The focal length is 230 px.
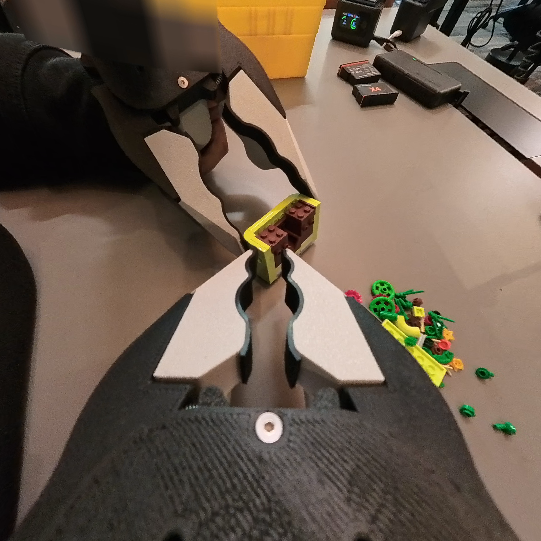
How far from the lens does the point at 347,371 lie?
66 mm

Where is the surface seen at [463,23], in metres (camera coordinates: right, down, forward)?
(2.047, -2.620, 2.405)

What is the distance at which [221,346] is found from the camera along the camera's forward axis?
72mm

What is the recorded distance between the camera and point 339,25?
412 mm

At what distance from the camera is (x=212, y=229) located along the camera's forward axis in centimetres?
16.0

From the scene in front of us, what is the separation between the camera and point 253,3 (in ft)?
0.87

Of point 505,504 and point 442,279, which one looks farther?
point 442,279

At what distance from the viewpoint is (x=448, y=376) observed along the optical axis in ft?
0.54

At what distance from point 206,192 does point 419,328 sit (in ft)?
0.62

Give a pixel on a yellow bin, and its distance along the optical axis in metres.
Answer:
(275, 38), 0.301 metres

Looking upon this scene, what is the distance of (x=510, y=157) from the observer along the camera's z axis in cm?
29.5

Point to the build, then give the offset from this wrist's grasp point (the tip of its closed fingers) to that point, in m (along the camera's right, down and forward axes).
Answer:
(266,268), offset (-0.003, 0.013, 0.015)

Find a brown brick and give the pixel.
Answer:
[273, 235]

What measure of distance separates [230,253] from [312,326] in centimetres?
13.7

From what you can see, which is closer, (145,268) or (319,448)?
(319,448)

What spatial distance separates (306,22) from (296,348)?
41.2 cm

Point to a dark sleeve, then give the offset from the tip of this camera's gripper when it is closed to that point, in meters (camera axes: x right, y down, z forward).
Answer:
(44, 117), offset (-0.186, -0.112, 0.034)

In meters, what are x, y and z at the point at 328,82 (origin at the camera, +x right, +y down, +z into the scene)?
(0.090, -0.294, 0.356)

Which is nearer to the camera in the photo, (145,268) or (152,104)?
(152,104)

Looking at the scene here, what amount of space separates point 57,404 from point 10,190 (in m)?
0.21

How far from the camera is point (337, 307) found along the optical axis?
88 mm
